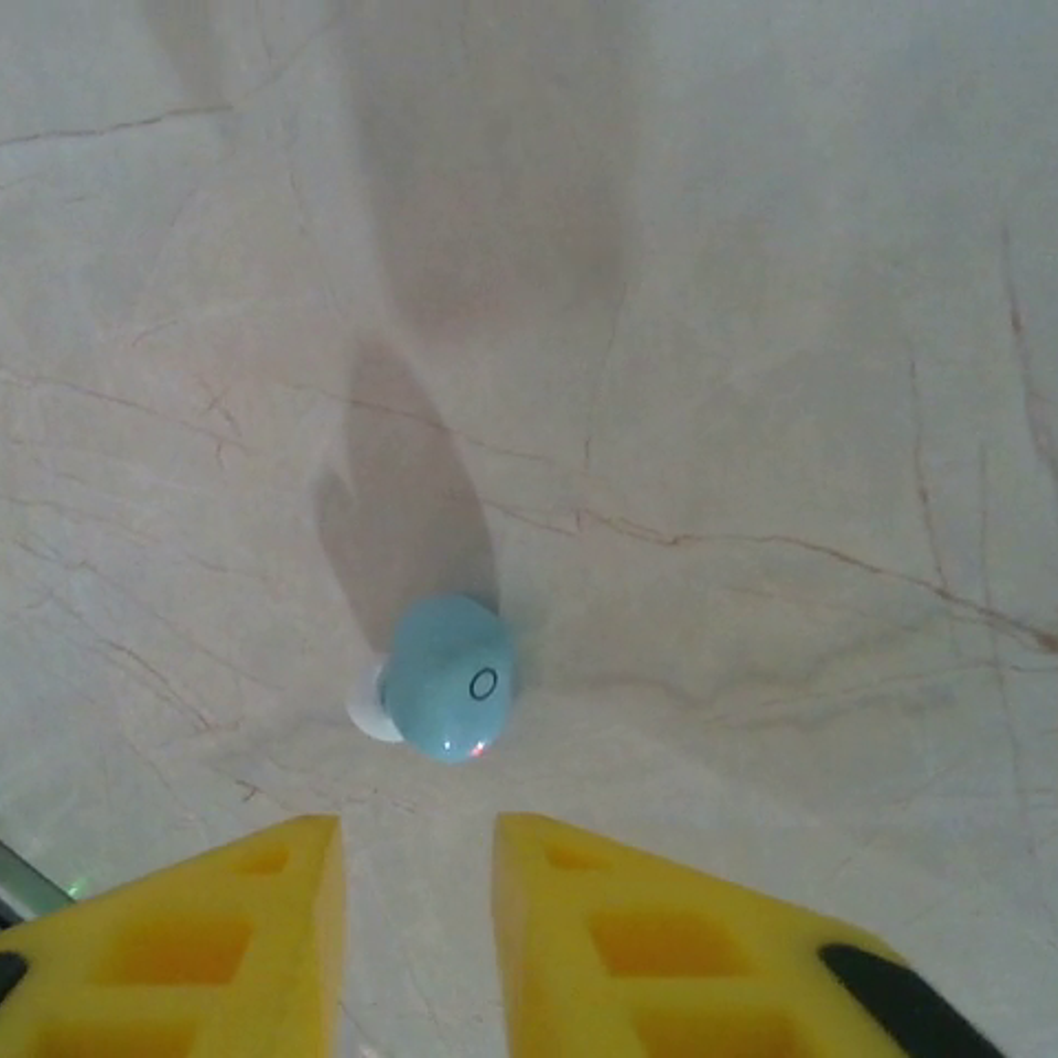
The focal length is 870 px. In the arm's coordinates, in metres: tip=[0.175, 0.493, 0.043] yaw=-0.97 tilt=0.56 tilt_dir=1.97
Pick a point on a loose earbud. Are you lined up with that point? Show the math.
Loose earbud: at (450, 682)
Spot straight below the gripper: (526, 731)
Offset right in the picture ≈ -0.006 m
Offset up in the picture ≈ 0.011 m
Picture right, in the arm's axes = (cos(yaw), sin(yaw)) = (cos(-0.97), sin(-0.97)) = (0.565, -0.825)
Picture up, in the arm's axes = (-sin(yaw), cos(yaw)) = (0.825, 0.565)
Move = offset right × picture right + offset up × picture up = -0.006 × (0.565, -0.825) + 0.011 × (0.825, 0.565) = (0.006, 0.011) m
Goal = tip + move = (0.175, 0.493) + (0.006, 0.011) = (0.181, 0.504) m
Distance to move = √(0.006² + 0.011²) = 0.013 m
Lined up (within 0.02 m)? 0.013 < 0.02, so yes
